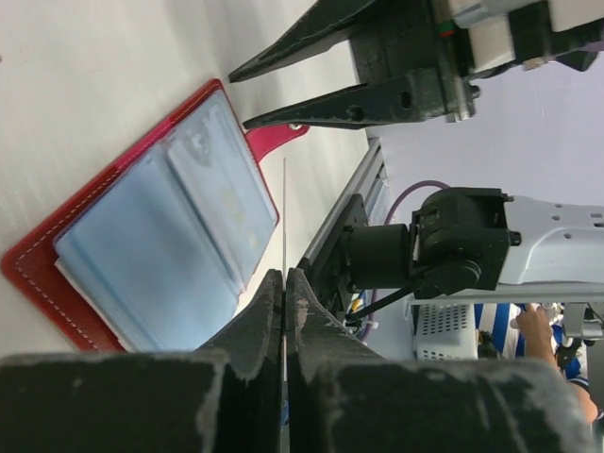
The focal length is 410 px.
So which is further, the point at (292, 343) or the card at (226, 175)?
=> the card at (226, 175)
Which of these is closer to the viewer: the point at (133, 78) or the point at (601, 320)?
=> the point at (133, 78)
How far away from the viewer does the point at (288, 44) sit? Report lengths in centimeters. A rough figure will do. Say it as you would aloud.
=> twenty-two centimetres
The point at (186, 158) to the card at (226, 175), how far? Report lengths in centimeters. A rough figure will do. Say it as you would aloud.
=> three centimetres
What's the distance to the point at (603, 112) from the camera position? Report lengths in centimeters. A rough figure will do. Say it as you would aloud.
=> fifty-five centimetres
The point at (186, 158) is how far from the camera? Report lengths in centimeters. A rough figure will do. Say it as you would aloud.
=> nineteen centimetres
